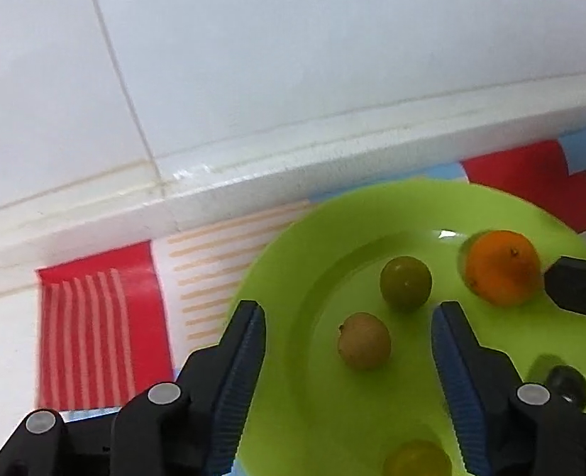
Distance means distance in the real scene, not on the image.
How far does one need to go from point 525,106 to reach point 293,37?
17.1 centimetres

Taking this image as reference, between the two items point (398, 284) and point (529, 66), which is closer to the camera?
point (398, 284)

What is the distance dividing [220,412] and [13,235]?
23.4 centimetres

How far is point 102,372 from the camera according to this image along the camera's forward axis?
0.726 ft

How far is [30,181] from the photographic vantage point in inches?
9.01

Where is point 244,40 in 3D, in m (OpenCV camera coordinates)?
(-0.026, -0.096, 0.198)

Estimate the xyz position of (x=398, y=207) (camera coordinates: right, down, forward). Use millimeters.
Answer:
(62, -18, 252)

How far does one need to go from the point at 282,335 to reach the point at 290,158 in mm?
102

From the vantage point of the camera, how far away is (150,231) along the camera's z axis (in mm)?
259

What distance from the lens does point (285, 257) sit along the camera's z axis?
9.39 inches

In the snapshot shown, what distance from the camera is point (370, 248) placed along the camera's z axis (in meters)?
0.245

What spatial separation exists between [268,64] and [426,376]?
0.579 ft

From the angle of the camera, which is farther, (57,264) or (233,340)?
(57,264)

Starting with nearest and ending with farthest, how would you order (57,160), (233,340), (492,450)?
(492,450)
(233,340)
(57,160)

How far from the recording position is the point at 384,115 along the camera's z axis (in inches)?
9.96

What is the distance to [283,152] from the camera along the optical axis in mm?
254

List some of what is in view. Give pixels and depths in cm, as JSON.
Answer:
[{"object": "green plate", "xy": [282, 287], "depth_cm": 23.0}, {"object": "brown fruit", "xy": [365, 341], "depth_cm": 19.7}]

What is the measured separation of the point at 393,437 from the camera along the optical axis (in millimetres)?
185
